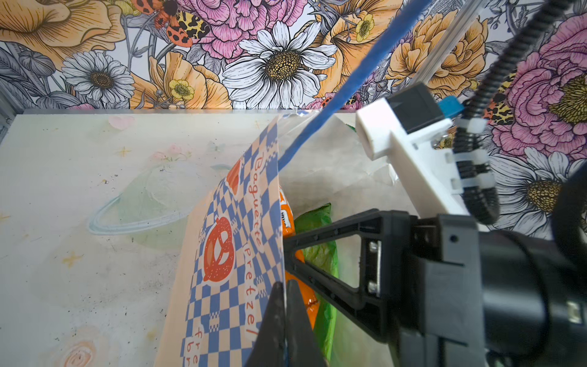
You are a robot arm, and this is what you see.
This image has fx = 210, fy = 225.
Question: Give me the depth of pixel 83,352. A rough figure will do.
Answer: 27 centimeters

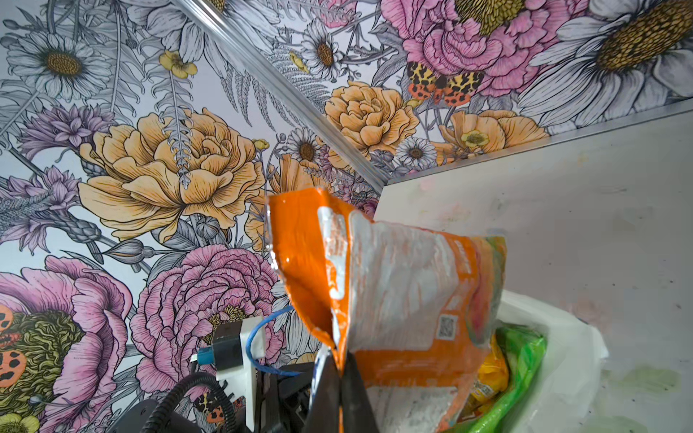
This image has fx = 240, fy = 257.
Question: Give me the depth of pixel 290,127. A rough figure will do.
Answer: 72 centimeters

